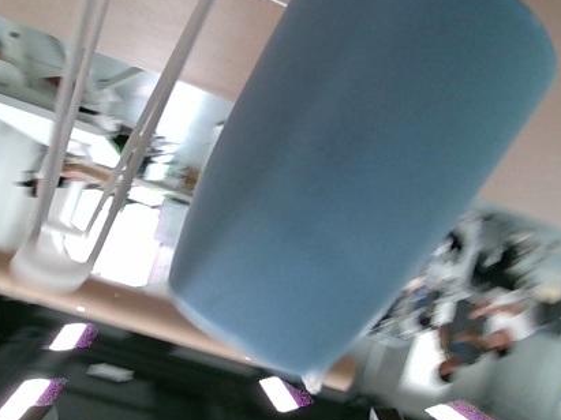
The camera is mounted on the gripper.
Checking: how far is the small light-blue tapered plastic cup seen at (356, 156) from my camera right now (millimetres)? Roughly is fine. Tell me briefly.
Estimated at 128 mm.

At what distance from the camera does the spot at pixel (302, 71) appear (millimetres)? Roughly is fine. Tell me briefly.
About 135 mm from the camera.

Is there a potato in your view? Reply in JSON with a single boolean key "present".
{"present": false}

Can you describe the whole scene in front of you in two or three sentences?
A light-blue tapered cup fills much of the view, with a pale, open-framed gripper finger to its left. Behind it is a tan surface, and beyond that a blurry, bright room with people in it. The view is flipped, so the people look upside down and the lit ceiling panels are along the bottom.

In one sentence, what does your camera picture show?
It shows a blue cup up close beside a pale gripper finger, in an upside-down view of a blurry indoor room with people and ceiling lights.

